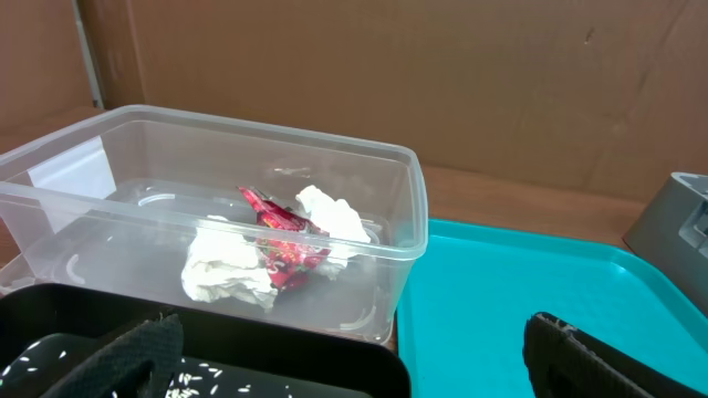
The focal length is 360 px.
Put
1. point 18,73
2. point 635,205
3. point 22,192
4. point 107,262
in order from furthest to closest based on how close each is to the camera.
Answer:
1. point 635,205
2. point 18,73
3. point 107,262
4. point 22,192

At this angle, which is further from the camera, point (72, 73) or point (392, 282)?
point (72, 73)

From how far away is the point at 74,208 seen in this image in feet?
0.776

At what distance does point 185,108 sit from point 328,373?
55.6cm

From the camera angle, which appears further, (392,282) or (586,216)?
(586,216)

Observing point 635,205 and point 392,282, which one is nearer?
point 392,282

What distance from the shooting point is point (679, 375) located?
11.71 inches

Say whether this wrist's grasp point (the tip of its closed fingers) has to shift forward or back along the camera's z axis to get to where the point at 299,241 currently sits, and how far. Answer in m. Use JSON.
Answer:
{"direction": "forward", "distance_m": 0.135}

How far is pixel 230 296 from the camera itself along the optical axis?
279mm

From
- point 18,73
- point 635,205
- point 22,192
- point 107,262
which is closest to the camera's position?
point 22,192

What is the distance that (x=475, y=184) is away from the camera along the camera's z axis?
576mm

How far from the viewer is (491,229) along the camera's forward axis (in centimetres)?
43.0

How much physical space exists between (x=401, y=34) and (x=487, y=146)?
0.735 feet

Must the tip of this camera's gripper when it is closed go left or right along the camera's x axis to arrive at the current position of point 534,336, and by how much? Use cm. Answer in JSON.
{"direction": "right", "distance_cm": 4.7}

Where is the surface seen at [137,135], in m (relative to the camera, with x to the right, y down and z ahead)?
(-0.235, -0.070, 0.384)

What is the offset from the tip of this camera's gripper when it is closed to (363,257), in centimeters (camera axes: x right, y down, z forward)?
(0.6, 0.3, 13.8)

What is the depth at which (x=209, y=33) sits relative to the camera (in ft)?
1.832

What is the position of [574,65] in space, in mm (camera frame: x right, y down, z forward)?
(314, -193, 509)

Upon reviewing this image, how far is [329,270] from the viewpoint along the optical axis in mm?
247

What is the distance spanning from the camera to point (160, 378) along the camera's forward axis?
0.281 ft

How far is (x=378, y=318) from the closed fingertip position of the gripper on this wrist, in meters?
0.196

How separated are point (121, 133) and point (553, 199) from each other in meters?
0.594

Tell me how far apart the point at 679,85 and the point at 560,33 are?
19.3 centimetres

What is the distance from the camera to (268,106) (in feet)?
1.981

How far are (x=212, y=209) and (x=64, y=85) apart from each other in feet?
1.434

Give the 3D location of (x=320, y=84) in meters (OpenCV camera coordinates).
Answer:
(-0.056, -0.185, 0.573)

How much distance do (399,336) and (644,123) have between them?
0.528 m
